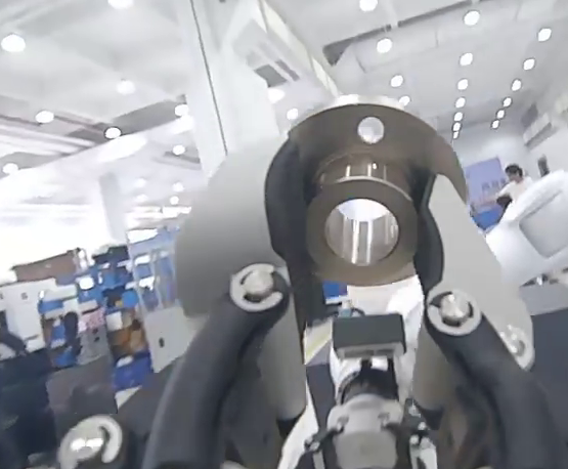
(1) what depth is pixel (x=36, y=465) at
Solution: 456.1 centimeters
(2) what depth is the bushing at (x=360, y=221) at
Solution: 13.6 centimeters
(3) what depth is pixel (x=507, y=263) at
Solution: 61.3 centimeters
